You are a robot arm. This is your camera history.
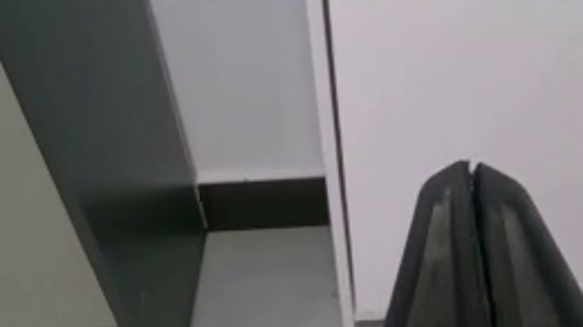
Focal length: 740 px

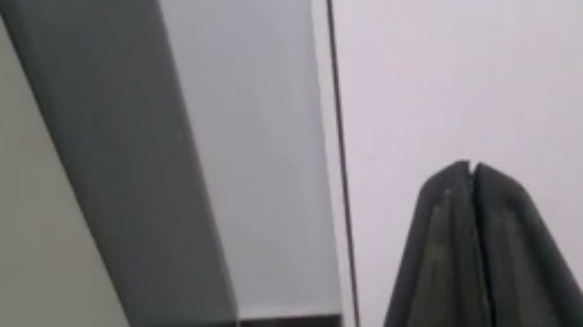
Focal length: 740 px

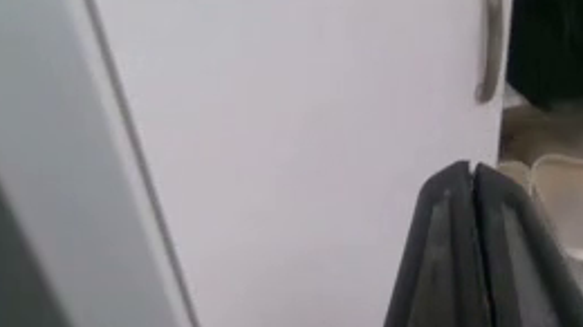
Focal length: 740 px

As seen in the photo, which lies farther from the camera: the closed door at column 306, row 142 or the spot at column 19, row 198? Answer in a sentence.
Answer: The spot at column 19, row 198, it's more distant.
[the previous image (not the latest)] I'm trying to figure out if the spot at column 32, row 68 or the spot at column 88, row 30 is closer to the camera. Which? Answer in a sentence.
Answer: The spot at column 32, row 68 sits closer.
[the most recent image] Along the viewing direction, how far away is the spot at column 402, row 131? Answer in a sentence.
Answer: The spot at column 402, row 131 sits about 46.5 cm away.
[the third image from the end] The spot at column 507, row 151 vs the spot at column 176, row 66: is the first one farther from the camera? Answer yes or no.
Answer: No.
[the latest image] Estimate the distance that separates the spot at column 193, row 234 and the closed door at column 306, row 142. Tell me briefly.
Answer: Around 9.8 cm, point to point.
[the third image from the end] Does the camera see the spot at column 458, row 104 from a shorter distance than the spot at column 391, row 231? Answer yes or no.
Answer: Yes.
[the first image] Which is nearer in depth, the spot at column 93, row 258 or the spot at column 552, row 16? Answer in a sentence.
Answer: The nearer one is the spot at column 552, row 16.
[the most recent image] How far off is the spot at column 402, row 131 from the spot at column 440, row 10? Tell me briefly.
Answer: Best guess: 8.3 cm.
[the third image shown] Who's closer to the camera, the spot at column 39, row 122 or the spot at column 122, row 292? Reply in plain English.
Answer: The spot at column 39, row 122, by the look of it.
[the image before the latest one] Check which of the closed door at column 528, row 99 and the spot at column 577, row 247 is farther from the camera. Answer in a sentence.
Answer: I think the spot at column 577, row 247.
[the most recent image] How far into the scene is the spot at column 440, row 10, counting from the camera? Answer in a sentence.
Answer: That's 41.7 cm.
